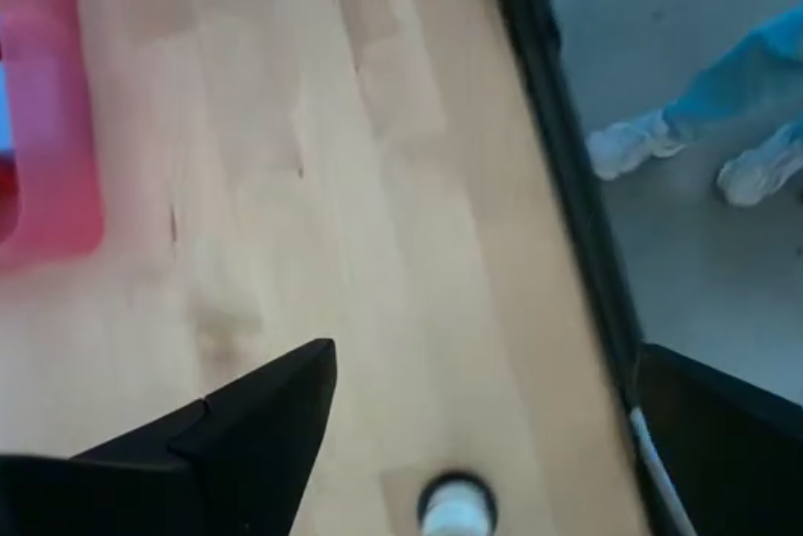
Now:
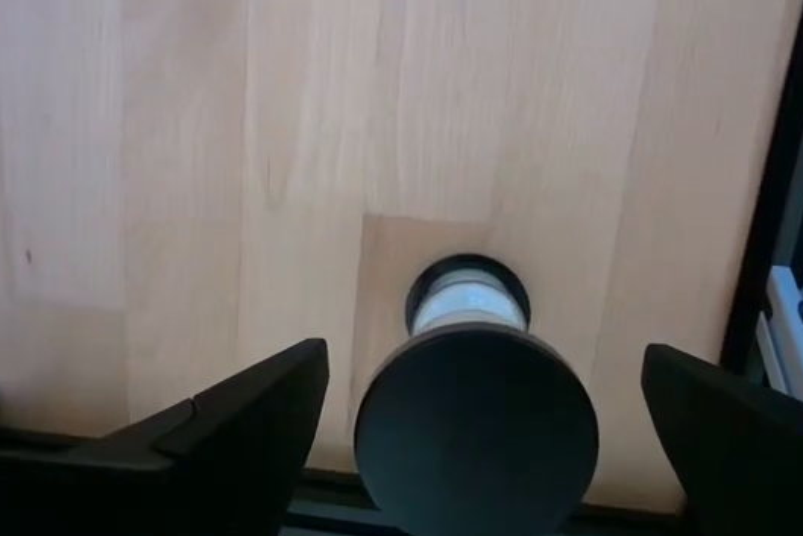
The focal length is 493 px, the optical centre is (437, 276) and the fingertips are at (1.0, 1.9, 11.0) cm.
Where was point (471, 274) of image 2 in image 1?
[447, 491]
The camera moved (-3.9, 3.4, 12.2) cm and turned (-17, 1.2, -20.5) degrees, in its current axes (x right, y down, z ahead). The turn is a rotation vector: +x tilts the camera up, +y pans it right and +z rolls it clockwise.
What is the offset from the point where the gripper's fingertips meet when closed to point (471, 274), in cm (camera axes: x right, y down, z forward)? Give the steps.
In image 1: (447, 491)
Lens distortion: small
Corrected for the turn = (447, 491) rotated by (17, -1.2, 20.5) degrees = (391, 325)
Shift in x = 391 − 471 = -80 px
Pixels from centre = 391 − 437 = -46 px
Depth = (focal length × move right − pixels from centre × move ahead) ÷ shift = (493 × (-3.9) − (-46) × 12.2) ÷ (-80) = (-1922.7 − (-561.2)) ÷ (-80) = -1361.5 ÷ (-80) = 17.0 cm
Right of the camera = (x − centre x) × depth ÷ focal length = (471 − 437) × 17.0 ÷ 493 = 1.2 cm
Down from the camera = (y − centre y) × depth ÷ focal length = (274 − 276) × 17.0 ÷ 493 = -0.1 cm
From the fingertips = (right, down, depth) − fingertips = (1.2, -0.1, 17.0) − (1.0, 1.9, 11.0) = (0.2, -2.0, 6.0) cm
Between the fingers? no
